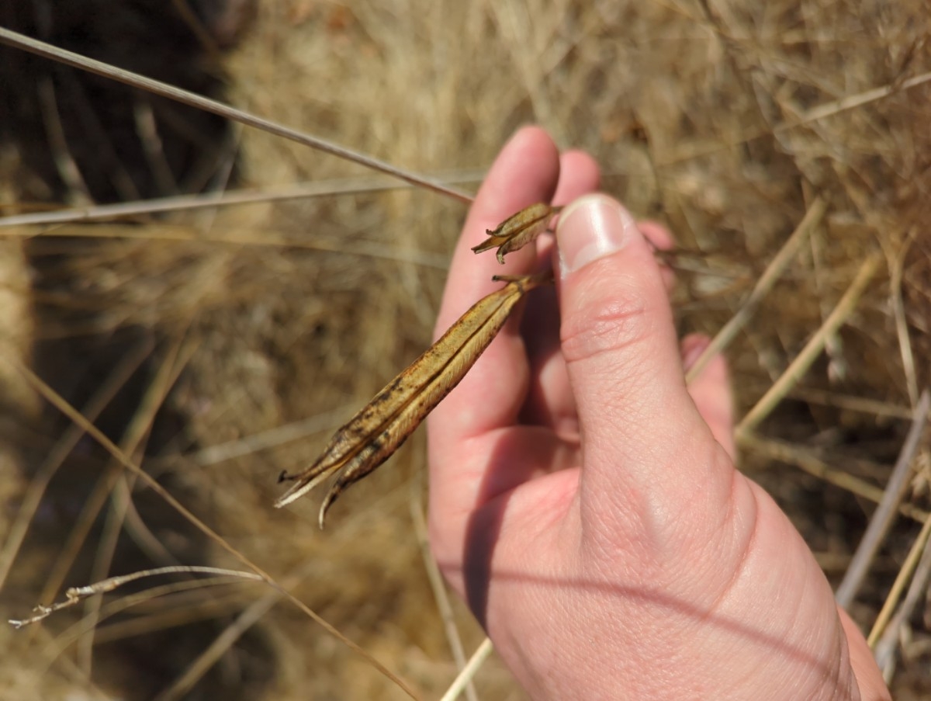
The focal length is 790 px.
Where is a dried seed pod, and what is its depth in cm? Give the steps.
Position in the image: (409, 397)
Endpoints: (278, 507), (550, 274)
Apparent size = √((550 − 278)² + (507 − 274)²) = 358 px
True size ≈ 7.0 cm
Depth = focal length × true size / apparent size = 790 × 7.0 / 358 = 15.4 cm
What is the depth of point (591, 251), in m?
0.215
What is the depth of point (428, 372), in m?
0.157
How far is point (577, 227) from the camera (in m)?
0.219
